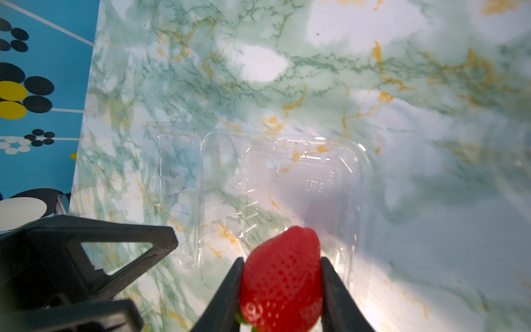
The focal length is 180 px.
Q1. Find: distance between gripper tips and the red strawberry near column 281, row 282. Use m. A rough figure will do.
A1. roughly 0.02 m

